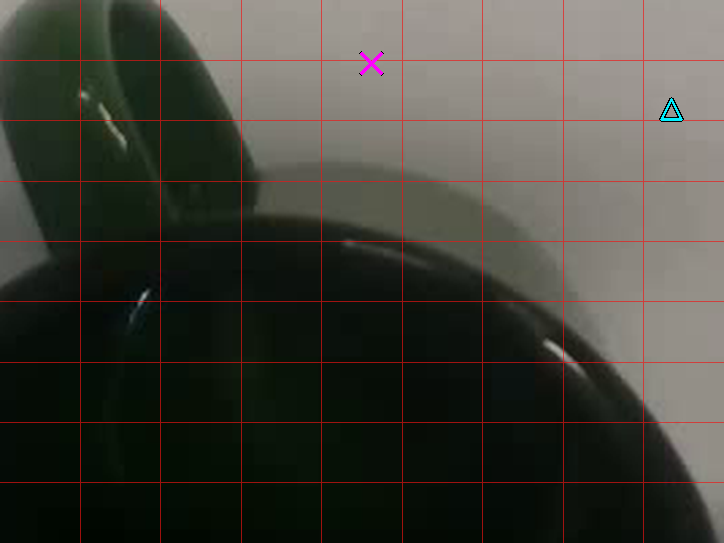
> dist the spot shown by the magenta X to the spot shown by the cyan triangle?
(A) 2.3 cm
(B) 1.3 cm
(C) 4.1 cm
(C)
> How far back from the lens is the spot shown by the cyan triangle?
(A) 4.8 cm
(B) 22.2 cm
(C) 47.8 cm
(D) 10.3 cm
(B)
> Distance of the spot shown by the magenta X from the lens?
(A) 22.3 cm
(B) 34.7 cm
(A)
